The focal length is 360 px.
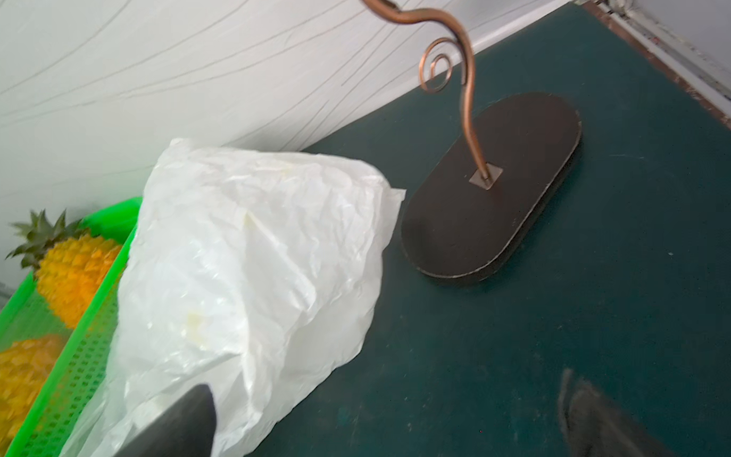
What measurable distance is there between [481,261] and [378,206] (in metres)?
0.10

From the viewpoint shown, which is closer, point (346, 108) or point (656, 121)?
point (656, 121)

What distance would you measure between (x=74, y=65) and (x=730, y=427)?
76.4 centimetres

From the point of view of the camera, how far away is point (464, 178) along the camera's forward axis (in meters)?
0.37

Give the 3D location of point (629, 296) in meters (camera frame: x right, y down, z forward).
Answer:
(0.197, 0.047, 0.260)

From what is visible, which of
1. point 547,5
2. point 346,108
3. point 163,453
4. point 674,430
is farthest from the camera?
point 346,108

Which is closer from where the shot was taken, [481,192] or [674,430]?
[674,430]

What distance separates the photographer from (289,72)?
529 mm

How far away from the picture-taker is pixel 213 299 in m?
0.27

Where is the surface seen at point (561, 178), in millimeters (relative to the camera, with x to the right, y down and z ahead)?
(183, -44, 322)

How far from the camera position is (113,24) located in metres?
0.47

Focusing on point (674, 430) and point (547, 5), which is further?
point (547, 5)

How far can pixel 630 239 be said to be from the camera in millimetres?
278

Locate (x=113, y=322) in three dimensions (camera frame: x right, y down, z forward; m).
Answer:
(-0.310, 0.106, 0.470)

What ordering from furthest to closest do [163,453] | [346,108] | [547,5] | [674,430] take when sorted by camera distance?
[346,108] > [547,5] > [674,430] > [163,453]

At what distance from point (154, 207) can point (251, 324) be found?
0.15 meters

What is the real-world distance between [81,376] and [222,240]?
0.31 meters

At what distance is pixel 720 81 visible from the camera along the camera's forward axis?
0.30 m

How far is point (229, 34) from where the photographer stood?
0.49 meters

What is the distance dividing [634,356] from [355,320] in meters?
0.21

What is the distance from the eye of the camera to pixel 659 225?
0.27 meters

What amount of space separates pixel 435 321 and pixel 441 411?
6.8 cm

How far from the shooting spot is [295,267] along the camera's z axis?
27.5cm
